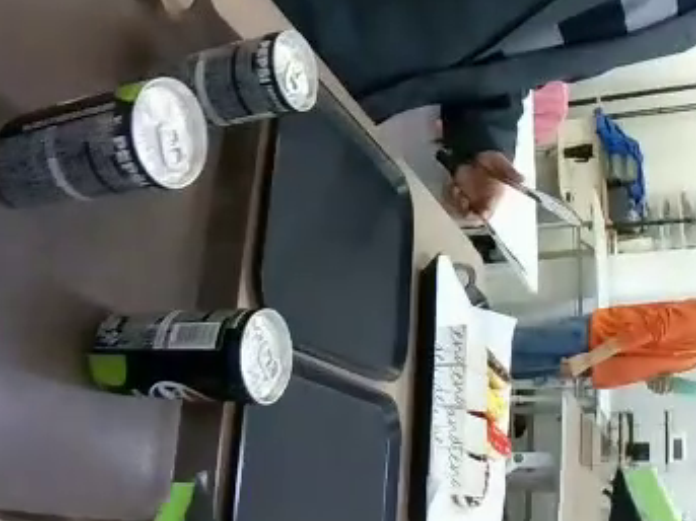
- Pixel (x=149, y=305) and pixel (x=384, y=11): which is further from the camera?
- pixel (x=384, y=11)
- Give me the direct distance from pixel (x=303, y=475) to pixel (x=224, y=331). (in metres) Round it.
- approx. 0.31 m
- Tell me how far into the scene the Pepsi can at (x=195, y=353) sits, measured from the camera. (in metres) Round it.
- approx. 0.38 m
- how far away is pixel (x=72, y=246) from the camera in this shot
(in metres) Round it.
- approx. 0.41 m
- Distance from camera: which is greater, pixel (x=228, y=248) or pixel (x=303, y=475)?
- pixel (x=303, y=475)
- Depth comparison between pixel (x=619, y=246) and pixel (x=224, y=331): which is farther?
- pixel (x=619, y=246)
